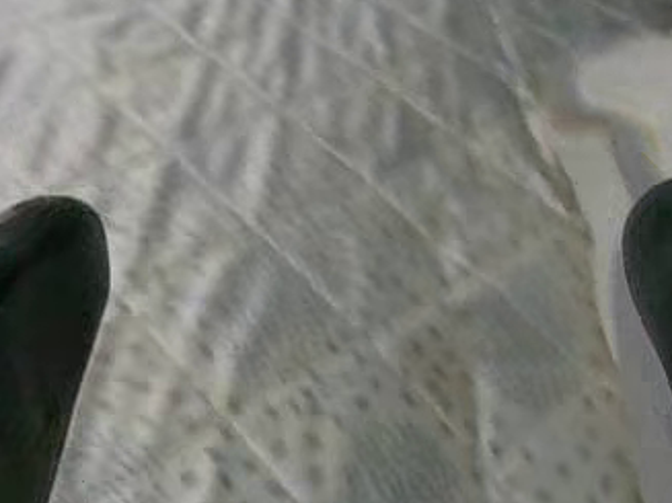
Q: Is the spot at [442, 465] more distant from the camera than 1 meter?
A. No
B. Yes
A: A. No
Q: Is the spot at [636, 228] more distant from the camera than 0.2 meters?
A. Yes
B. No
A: B. No
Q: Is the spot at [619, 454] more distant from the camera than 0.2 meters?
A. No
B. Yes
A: B. Yes
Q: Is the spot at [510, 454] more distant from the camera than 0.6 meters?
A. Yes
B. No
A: B. No
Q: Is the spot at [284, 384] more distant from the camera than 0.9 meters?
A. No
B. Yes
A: A. No
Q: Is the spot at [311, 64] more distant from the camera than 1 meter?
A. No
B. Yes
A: A. No
